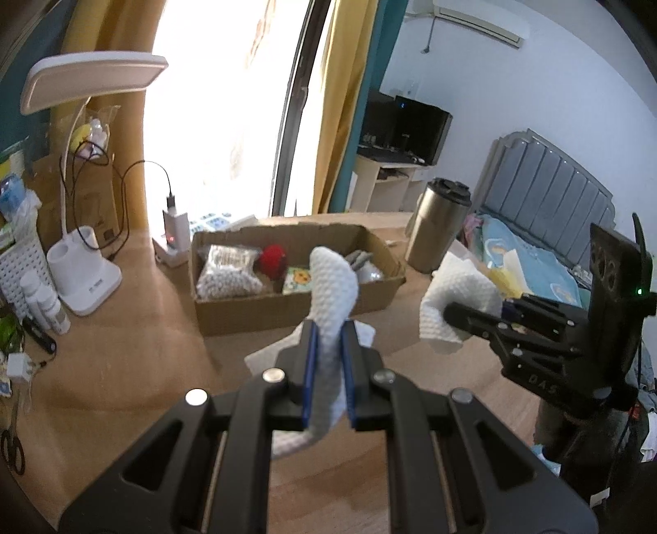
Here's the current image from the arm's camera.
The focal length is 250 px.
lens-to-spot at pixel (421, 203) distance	41.3 centimetres.
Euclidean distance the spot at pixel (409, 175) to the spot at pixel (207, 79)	140.3 centimetres.
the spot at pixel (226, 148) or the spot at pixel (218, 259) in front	The spot at pixel (218, 259).
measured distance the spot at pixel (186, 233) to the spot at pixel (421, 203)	38.6 centimetres.
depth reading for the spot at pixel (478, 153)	165.6 centimetres.
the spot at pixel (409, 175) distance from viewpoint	161.7 centimetres.
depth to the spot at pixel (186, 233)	32.3 centimetres.
